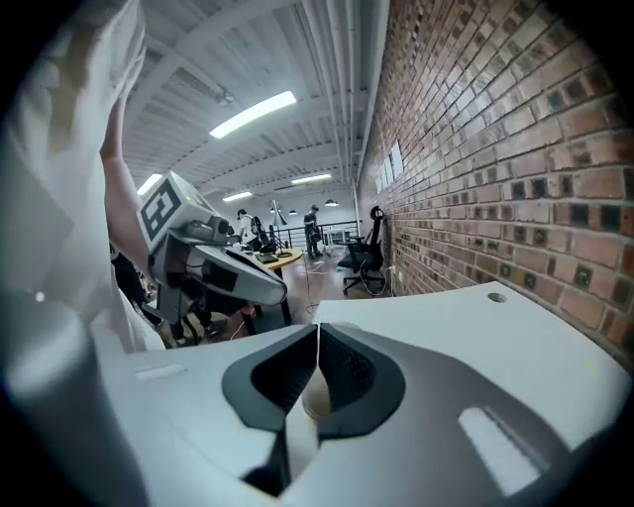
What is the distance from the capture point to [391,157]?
1.23 meters

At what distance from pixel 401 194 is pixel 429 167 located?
524mm

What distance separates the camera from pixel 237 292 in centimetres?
13.0

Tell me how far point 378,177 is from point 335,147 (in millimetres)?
2006

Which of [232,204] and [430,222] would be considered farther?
[232,204]

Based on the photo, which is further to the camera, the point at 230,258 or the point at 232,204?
the point at 232,204

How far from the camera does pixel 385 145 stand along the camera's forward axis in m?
1.31

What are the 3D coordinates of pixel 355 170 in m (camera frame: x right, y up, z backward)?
(1.021, 2.305, -3.941)

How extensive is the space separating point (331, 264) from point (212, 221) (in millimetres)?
3303

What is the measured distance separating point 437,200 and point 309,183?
3977mm

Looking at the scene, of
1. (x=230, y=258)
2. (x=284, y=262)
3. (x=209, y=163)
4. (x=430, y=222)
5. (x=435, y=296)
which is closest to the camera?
(x=230, y=258)

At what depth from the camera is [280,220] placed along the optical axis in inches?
50.80

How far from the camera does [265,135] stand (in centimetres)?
246.6

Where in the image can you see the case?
(314, 401)

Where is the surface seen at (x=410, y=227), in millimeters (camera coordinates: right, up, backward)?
(724, 191, -1080)

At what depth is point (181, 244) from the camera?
0.12 metres

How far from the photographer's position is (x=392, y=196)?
56.33 inches

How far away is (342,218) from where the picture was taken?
4.22 m
